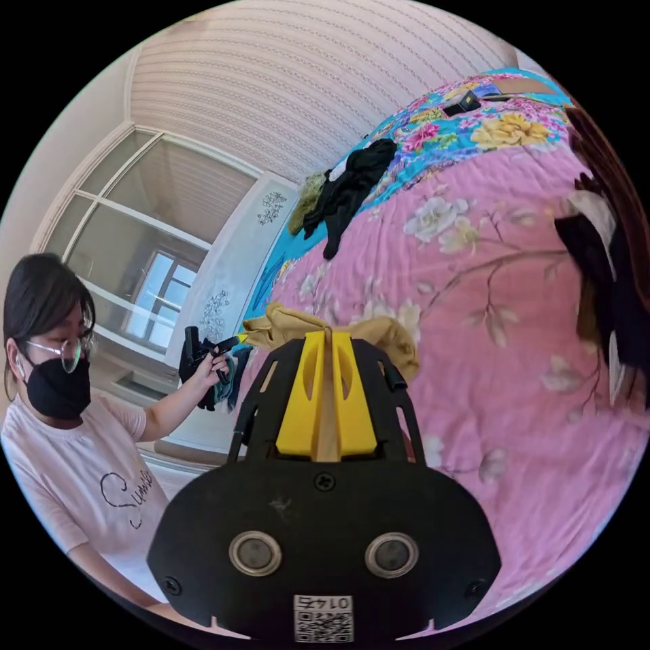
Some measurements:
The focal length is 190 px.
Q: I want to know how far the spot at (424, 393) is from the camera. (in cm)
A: 19.6 cm.
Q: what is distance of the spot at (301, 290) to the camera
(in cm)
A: 61.8 cm.
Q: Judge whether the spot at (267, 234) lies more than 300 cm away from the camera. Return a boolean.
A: False
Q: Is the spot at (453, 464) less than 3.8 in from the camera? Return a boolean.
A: False
